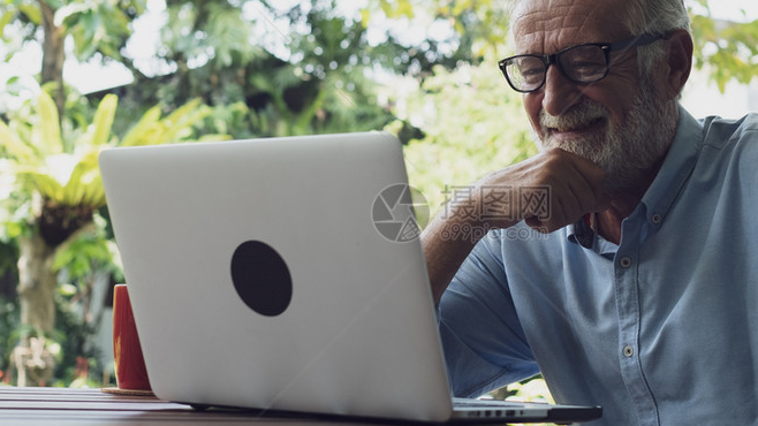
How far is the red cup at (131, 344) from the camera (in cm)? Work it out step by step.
Endpoints: (116, 285), (140, 390)
Actual size ≈ 13.1 cm
Size in the image = √((140 − 116)² + (390 − 285)²) = 108 px
Focal length ≈ 950 px
Depth = focal length × actual size ÷ size in the image = 950 × 13.1 ÷ 108 = 115.2 cm
